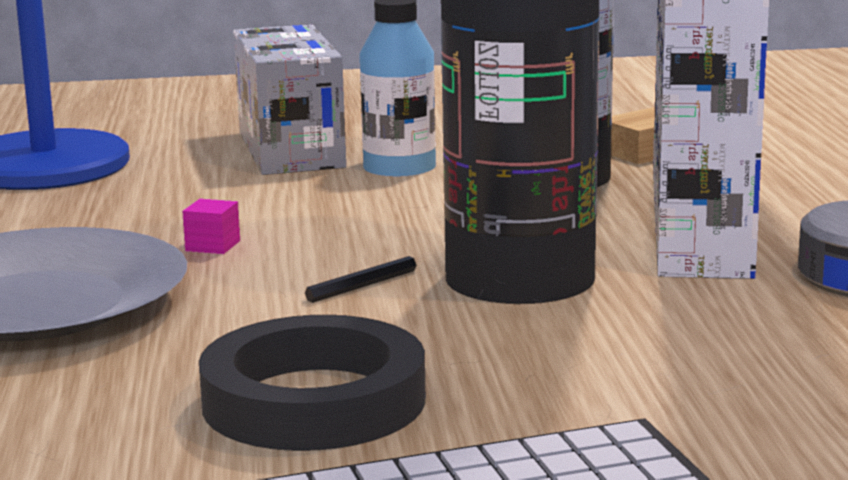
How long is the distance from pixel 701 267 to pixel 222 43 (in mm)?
2664

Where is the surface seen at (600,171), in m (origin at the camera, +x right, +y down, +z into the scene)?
(0.122, -0.047, 1.117)

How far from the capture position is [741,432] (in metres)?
0.748

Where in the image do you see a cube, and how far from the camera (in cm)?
[211,226], 99.6 cm

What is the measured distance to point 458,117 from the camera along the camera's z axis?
2.928 ft

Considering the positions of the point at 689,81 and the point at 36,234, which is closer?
the point at 689,81

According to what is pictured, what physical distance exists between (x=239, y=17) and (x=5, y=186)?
2382mm

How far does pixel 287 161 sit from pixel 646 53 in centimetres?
231.9

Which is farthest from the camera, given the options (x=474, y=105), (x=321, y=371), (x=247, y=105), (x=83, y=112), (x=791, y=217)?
(x=83, y=112)

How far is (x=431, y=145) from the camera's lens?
116.0 centimetres

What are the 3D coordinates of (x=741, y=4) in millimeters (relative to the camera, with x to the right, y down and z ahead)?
(175, -129, 889)

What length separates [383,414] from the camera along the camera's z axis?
74.7 centimetres

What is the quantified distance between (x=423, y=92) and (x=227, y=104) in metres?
0.278

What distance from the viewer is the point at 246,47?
1.183m

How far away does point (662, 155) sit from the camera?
0.922 meters

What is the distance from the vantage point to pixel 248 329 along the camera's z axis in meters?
0.817

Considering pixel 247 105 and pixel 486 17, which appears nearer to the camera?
pixel 486 17

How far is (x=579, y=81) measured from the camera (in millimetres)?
880
